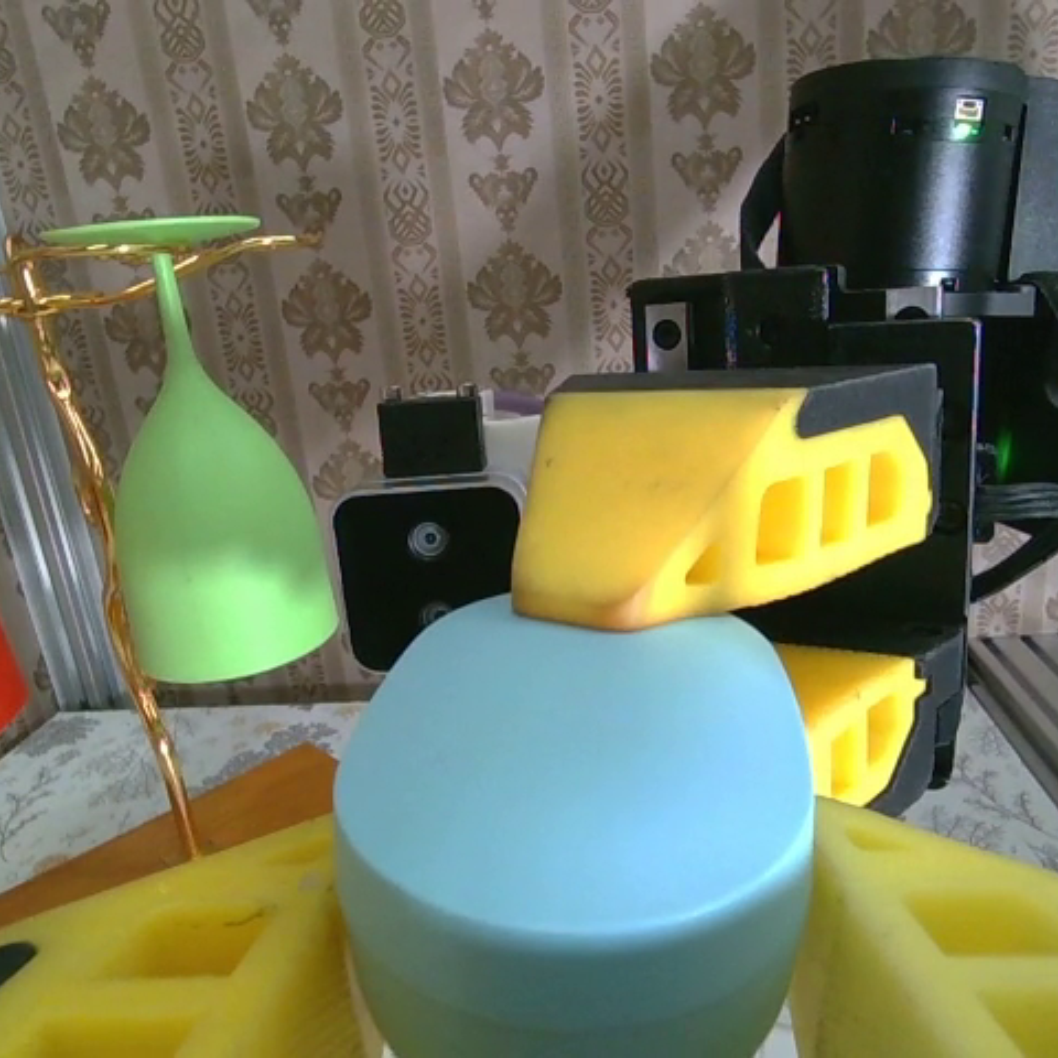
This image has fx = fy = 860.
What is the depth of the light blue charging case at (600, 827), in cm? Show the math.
Real span ≈ 3.6 cm
Opposite edges: (338, 827), (812, 827)
Span in the image = 812 - 338 = 474 px
Depth = focal length * real span / span in the image = 860 * 3.6 / 474 = 6.5 cm
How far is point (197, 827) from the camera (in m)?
0.498
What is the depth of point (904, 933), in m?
0.062
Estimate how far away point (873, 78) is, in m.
0.194
